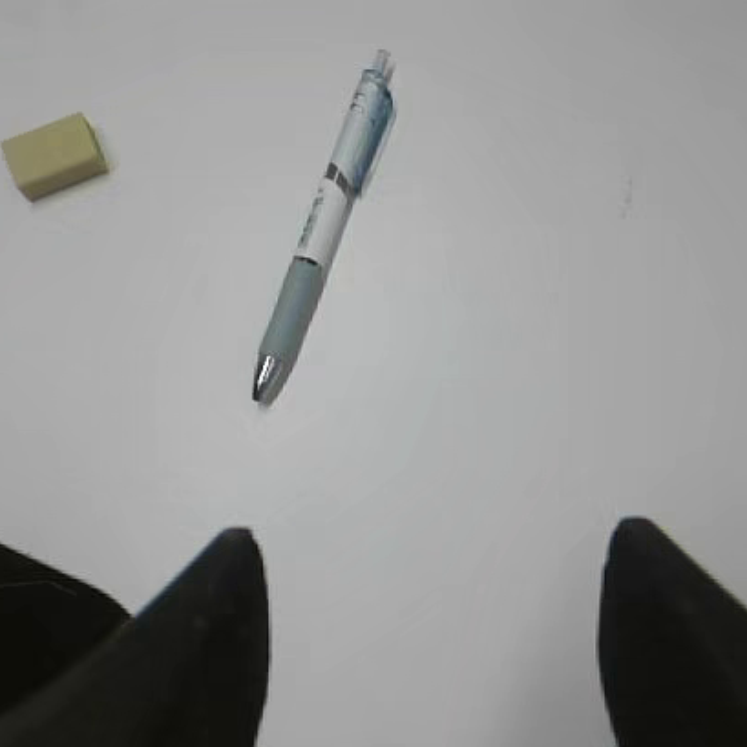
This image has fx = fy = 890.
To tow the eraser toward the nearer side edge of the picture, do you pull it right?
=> No
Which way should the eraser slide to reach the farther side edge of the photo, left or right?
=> Right
